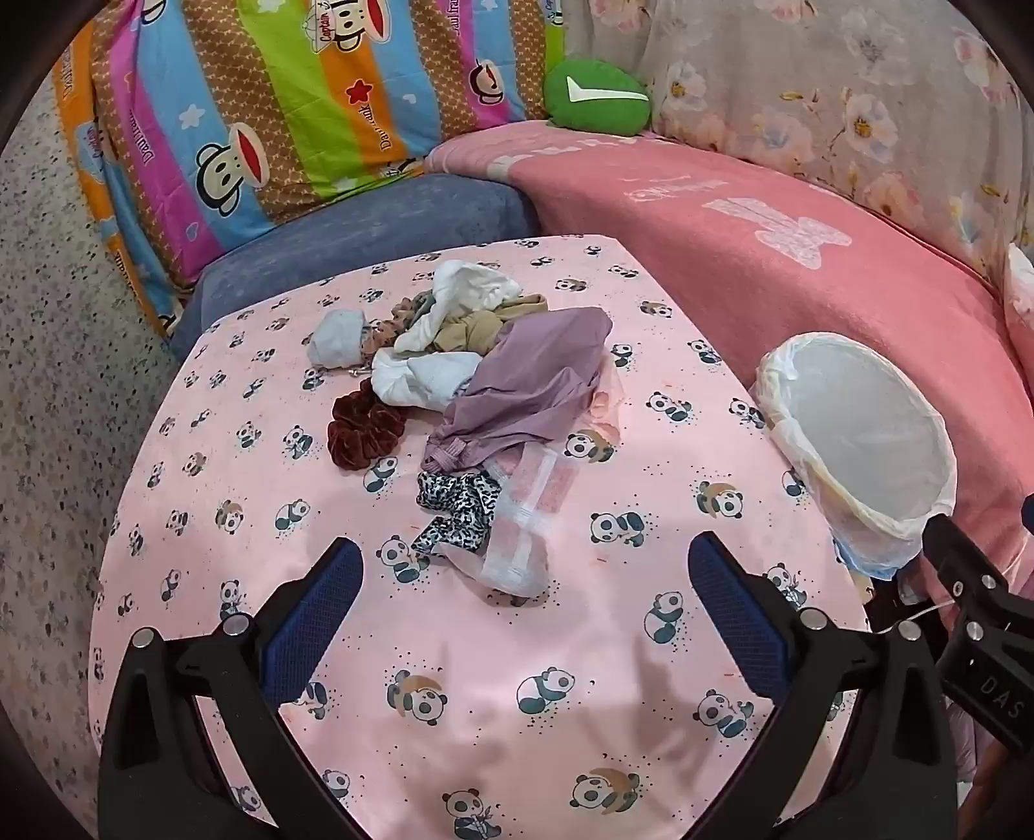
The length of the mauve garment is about 4.8 inches.
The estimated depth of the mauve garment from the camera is 9.6 inches.
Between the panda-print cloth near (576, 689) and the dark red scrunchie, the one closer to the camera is the panda-print cloth.
